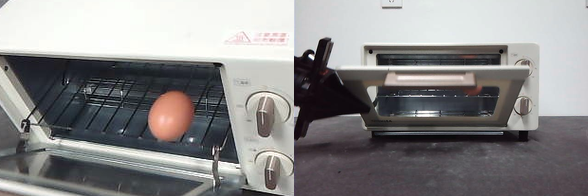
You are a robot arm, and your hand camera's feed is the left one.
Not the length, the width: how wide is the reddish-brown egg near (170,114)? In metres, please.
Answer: 0.044m
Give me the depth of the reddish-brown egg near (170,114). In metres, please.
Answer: 0.418m
